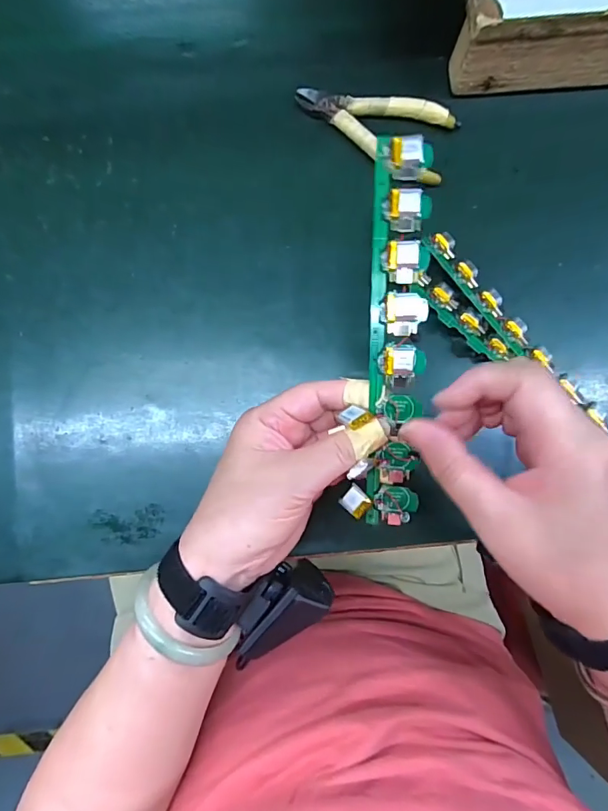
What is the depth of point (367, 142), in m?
0.333
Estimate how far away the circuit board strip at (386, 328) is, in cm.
24.4
